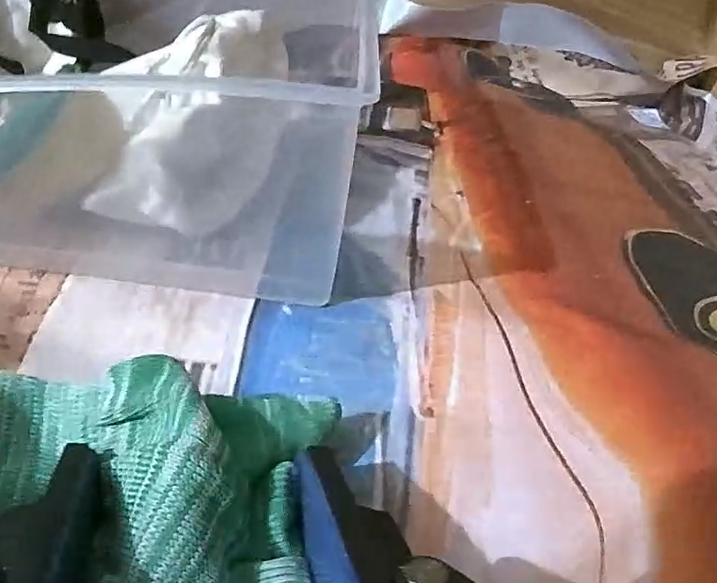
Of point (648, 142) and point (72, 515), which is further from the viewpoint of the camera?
point (648, 142)

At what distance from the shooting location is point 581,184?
25.6 centimetres

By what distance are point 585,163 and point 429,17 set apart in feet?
0.506

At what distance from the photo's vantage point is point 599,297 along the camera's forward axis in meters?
0.197

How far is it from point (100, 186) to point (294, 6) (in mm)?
162

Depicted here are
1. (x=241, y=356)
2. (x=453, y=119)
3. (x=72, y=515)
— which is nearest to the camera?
(x=72, y=515)

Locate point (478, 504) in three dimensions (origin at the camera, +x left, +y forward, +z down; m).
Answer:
(-0.030, 0.127, 0.048)

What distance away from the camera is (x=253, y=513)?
0.347 feet

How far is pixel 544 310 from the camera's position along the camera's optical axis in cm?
18.8

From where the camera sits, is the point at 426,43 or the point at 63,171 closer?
the point at 63,171

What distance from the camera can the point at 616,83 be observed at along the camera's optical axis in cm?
36.3

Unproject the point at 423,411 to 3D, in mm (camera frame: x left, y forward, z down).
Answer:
(-18, 151, 31)

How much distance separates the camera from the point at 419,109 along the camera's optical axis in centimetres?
29.6

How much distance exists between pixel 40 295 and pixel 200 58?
0.307ft

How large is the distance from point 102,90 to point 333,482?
10.7 centimetres

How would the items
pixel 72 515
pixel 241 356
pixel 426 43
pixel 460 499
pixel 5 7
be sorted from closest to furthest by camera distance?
pixel 72 515, pixel 460 499, pixel 241 356, pixel 5 7, pixel 426 43

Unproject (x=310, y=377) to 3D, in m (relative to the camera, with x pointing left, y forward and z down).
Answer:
(0.013, 0.157, 0.023)

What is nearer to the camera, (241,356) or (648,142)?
(241,356)

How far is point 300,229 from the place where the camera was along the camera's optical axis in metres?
0.160

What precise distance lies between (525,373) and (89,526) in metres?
0.123

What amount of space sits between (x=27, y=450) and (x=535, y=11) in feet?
1.229

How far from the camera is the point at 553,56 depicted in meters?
0.365

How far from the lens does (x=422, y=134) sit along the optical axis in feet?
0.902
